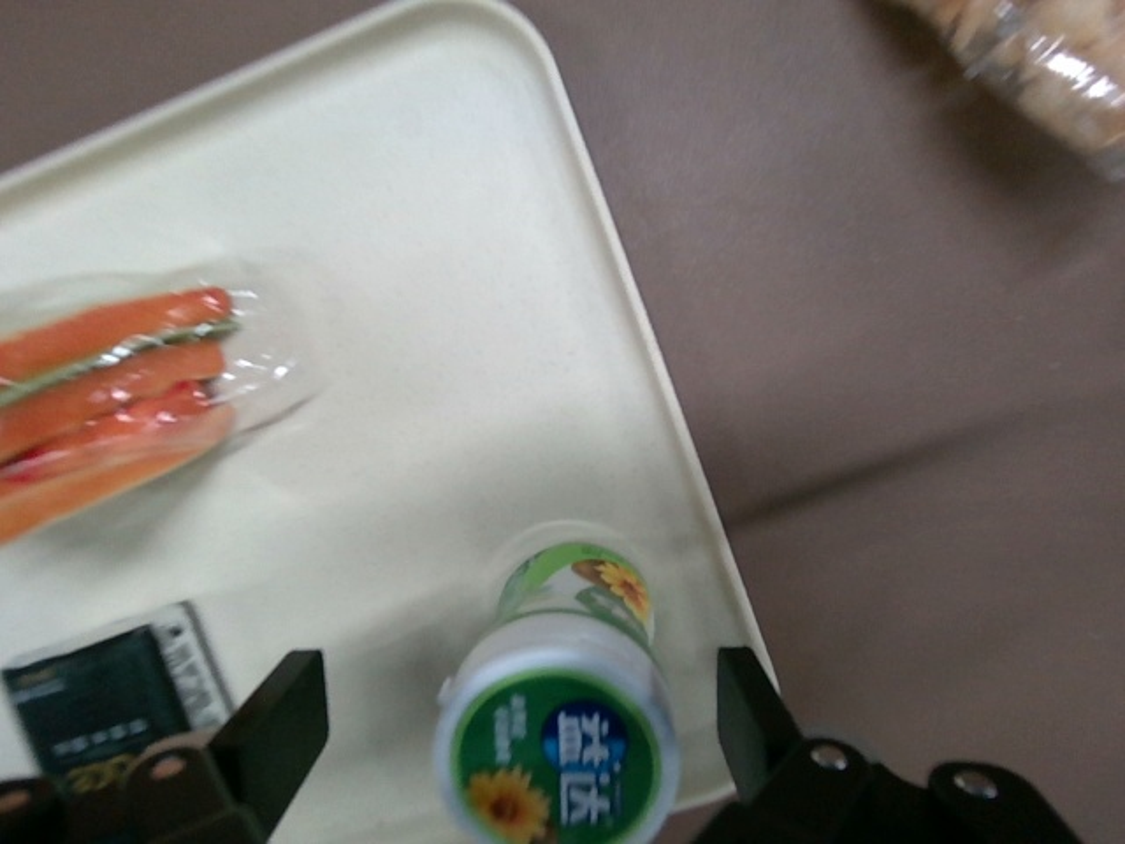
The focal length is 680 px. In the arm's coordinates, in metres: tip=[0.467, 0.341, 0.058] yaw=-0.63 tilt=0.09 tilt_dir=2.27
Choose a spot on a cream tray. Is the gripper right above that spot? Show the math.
Cream tray: at (438, 264)
Going straight down, the gripper lands at: (527, 655)
Offset right in the image: about -0.037 m
Offset up in the image: about 0.097 m
Image right, in the arm's axes = (cos(yaw), sin(yaw)) = (cos(-0.63), sin(-0.63)) = (0.808, -0.589)
Image up, in the arm's axes = (-sin(yaw), cos(yaw)) = (0.589, 0.808)
Move = offset right * image right + offset up * image up = -0.037 * (0.808, -0.589) + 0.097 * (0.589, 0.808) = (0.027, 0.100) m
New position = tip + move = (0.467, 0.341) + (0.027, 0.100) = (0.494, 0.441) m
Length of the move = sqrt(0.027^2 + 0.100^2) = 0.104 m
Lined up (within 0.02 m)? 0.104 >= 0.02, so no
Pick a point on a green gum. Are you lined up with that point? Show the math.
Green gum: at (559, 749)
Going straight down, the gripper lands at: (527, 655)
Offset right in the image: about 0.008 m
Offset up in the image: about -0.016 m
Image right, in the arm's axes = (cos(yaw), sin(yaw)) = (cos(-0.63), sin(-0.63)) = (0.808, -0.589)
Image up, in the arm's axes = (-sin(yaw), cos(yaw)) = (0.589, 0.808)
Move = offset right * image right + offset up * image up = 0.008 * (0.808, -0.589) + (-0.016) * (0.589, 0.808) = (-0.003, -0.018) m
New position = tip + move = (0.467, 0.341) + (-0.003, -0.018) = (0.464, 0.323) m
Length of the move = sqrt((-0.003)^2 + (-0.018)^2) = 0.018 m
Lined up (within 0.02 m)? 0.018 < 0.02, so yes
